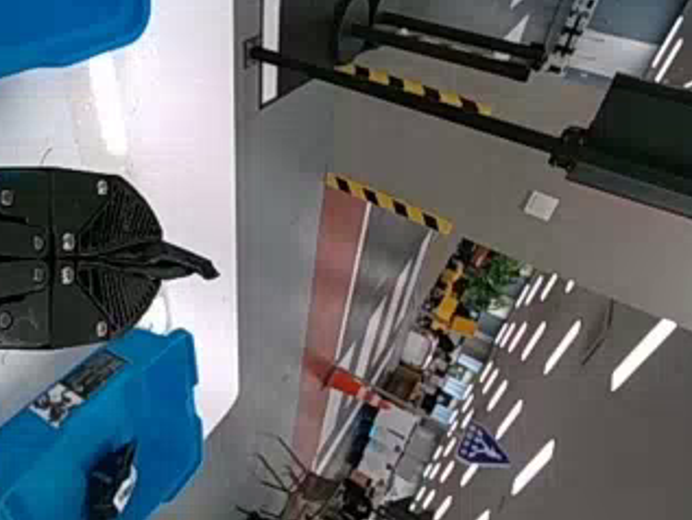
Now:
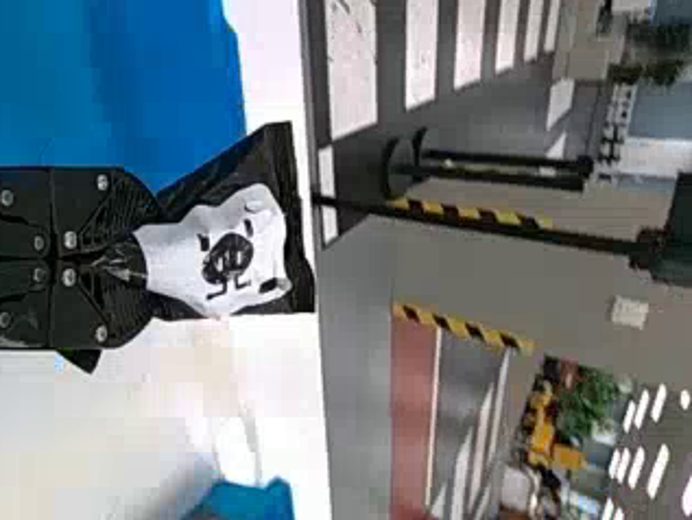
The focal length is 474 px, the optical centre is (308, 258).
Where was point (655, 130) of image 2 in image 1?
[615, 25]
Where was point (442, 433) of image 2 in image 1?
[358, 297]
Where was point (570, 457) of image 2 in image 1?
[466, 326]
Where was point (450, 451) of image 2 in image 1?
[364, 314]
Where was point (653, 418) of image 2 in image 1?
[541, 299]
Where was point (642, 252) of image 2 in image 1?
[564, 150]
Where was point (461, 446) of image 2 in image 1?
[375, 311]
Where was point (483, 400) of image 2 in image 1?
[400, 273]
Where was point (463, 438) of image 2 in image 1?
[378, 303]
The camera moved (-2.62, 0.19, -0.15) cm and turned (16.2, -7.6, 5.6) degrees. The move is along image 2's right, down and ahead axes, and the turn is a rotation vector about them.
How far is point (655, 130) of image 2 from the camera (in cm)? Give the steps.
Match in image 1: (615, 25)
Lens distortion: small
Corrected for the turn = (615, 25) rotated by (-16.2, 7.6, -5.6) degrees = (656, 131)
Shift in x = 656 - 655 = 1 px, too small to triangulate
Estimated depth ≈ 911.5 cm
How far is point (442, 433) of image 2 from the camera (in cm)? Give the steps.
Match in image 1: (358, 297)
Lens distortion: small
Corrected for the turn = (358, 297) rotated by (-16.2, 7.6, -5.6) degrees = (440, 433)
Shift in x = 440 - 442 = -2 px, too small to triangulate
Estimated depth ≈ 455.3 cm
